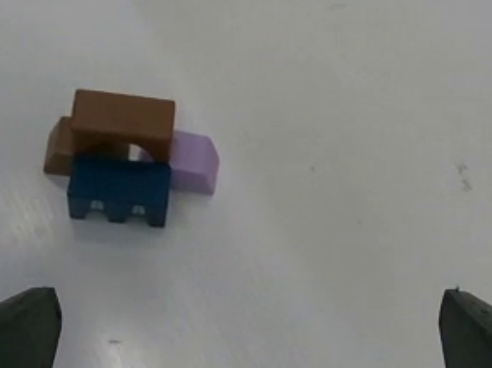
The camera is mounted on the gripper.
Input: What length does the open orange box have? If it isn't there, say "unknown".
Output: unknown
Input: At which pixel can you see the pale purple block, and how far away, in centimeters? If it isn't there, say "unknown".
Output: (x=194, y=163), 42.6 cm
Input: Give the pixel coordinates of a blue block. If it isn't there, say "unknown".
Output: (x=120, y=190)
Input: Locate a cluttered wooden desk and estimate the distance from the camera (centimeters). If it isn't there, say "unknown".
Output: unknown
